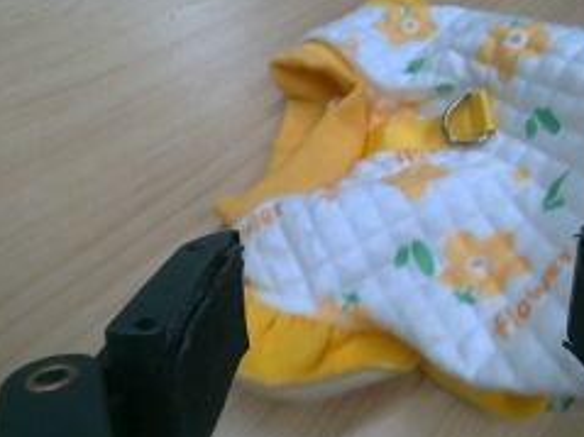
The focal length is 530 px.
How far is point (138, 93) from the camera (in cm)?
25.3
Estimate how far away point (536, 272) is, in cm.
16.0
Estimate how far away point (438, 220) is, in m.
0.18
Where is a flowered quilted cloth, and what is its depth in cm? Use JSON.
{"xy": [406, 230], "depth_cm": 18.1}
